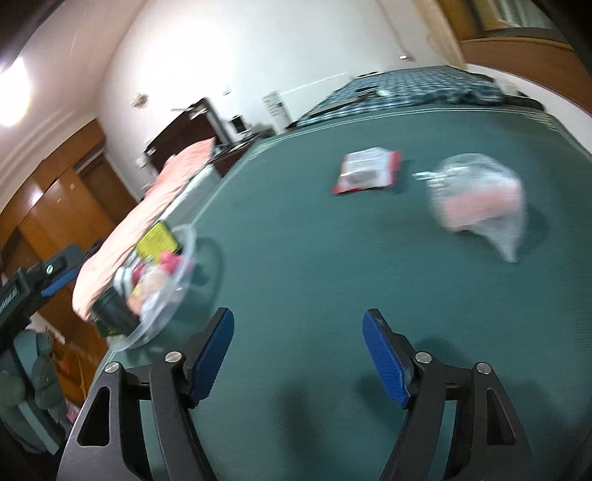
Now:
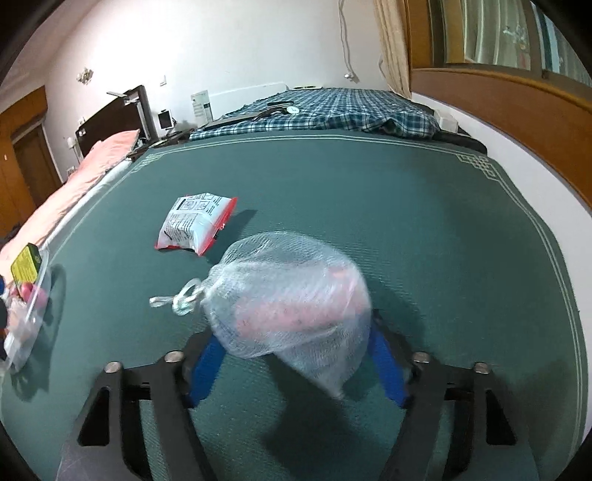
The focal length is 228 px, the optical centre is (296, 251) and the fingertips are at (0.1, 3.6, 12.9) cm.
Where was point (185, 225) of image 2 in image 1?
[370, 168]
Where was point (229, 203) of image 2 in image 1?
[394, 154]
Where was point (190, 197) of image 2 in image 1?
[358, 152]
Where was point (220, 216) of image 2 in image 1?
[392, 162]
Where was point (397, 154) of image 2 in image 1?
[483, 118]
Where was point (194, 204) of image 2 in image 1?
[367, 155]
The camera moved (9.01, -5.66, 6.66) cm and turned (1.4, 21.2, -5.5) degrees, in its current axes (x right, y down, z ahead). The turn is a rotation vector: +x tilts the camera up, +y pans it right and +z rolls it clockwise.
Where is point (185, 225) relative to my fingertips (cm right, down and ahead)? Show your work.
Same point in image 1: (370, 168)
Lens distortion: too large to triangulate
Estimated depth ≈ 17.0 cm
Right of the camera ≈ -9.0 cm
Down from the camera ≈ -2.1 cm
From the fingertips = (right, down, depth) - fingertips = (-9.0, -2.1, 17.0) - (0.1, 3.6, 12.9) = (-9.1, -5.7, 4.1) cm
Would closing now pinch that exact spot? no
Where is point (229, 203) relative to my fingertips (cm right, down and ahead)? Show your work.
Same point in image 1: (394, 154)
Lens distortion: too large to triangulate
Estimated depth ≈ 19.5 cm
Right of the camera ≈ -6.0 cm
Down from the camera ≈ -4.2 cm
From the fingertips = (right, down, depth) - fingertips = (-6.0, -4.2, 19.5) - (0.1, 3.6, 12.9) = (-6.1, -7.8, 6.6) cm
Would closing now pinch that exact spot? no
